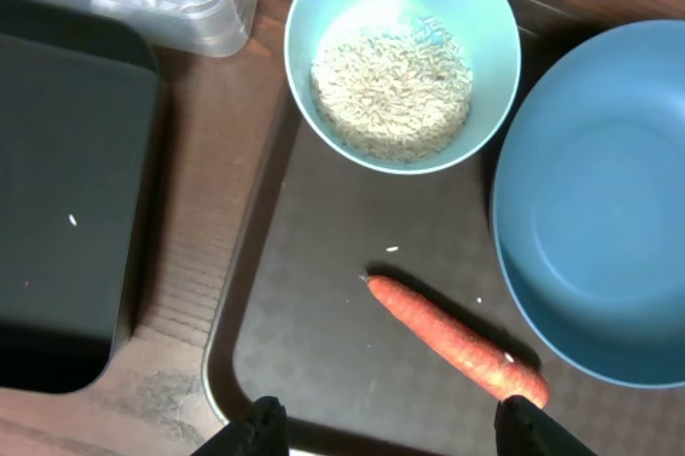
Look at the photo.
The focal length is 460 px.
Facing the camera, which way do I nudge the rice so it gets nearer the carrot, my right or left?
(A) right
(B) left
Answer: (B) left
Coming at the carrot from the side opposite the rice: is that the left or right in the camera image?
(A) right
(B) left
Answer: (A) right
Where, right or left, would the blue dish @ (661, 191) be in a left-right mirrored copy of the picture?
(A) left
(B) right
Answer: (A) left
